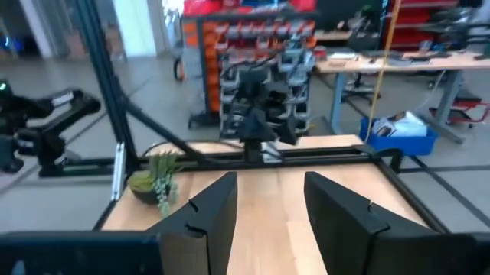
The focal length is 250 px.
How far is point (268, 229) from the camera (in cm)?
53.1
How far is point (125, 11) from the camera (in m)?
4.562
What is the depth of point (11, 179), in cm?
201.4
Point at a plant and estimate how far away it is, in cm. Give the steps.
Position in the image: (164, 168)
Endpoints: (161, 154), (170, 204)
Size in the image = √((170 - 161)² + (204 - 154)²) = 51 px
Physical size ≈ 12.3 cm
Distance = focal length · physical size / size in the image = 250 · 12.3 / 51 = 60.3 cm
